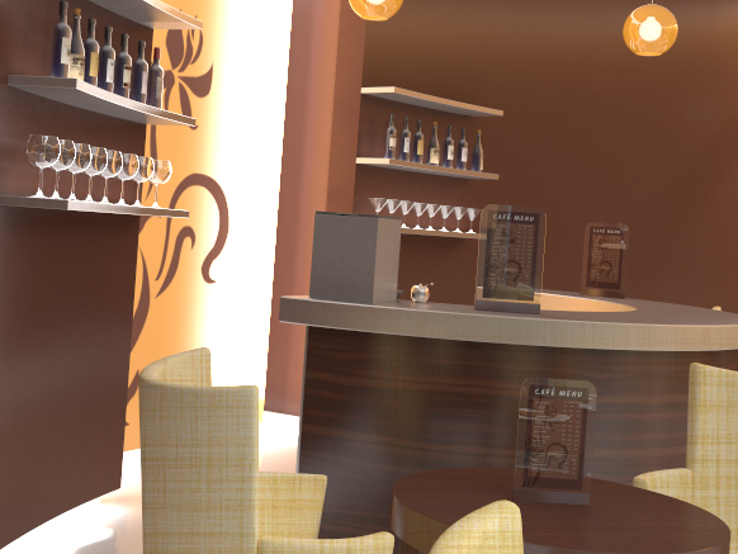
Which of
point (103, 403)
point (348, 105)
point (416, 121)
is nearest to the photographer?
point (103, 403)

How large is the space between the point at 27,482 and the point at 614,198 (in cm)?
598

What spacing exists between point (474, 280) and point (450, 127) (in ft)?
3.92

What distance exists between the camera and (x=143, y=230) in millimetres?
6437

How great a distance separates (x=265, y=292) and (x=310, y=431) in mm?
3422

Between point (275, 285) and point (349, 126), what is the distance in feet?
5.32

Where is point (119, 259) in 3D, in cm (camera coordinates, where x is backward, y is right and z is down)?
(-500, -112, -8)

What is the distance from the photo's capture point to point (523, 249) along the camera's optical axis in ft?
14.6

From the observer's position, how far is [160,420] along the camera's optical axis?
103 inches

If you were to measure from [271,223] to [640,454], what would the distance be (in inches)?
150

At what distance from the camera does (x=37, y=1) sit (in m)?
4.01

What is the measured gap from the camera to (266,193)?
7619mm

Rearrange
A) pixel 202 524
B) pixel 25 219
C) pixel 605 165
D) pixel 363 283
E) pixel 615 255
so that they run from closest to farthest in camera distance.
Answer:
1. pixel 202 524
2. pixel 25 219
3. pixel 363 283
4. pixel 615 255
5. pixel 605 165

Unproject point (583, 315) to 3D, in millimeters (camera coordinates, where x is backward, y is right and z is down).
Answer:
(-4638, 857, 149)

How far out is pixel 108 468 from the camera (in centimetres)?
507

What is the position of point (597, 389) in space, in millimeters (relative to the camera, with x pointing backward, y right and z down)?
(-4354, 853, 420)

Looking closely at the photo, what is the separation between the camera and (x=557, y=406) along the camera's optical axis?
312 centimetres

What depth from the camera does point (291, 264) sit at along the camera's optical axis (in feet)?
26.9

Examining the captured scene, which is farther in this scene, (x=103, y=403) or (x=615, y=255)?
(x=615, y=255)

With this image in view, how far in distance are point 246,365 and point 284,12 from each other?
7.97 feet

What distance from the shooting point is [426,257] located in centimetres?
782

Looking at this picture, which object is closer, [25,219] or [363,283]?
[25,219]

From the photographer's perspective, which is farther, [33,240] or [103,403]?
[103,403]
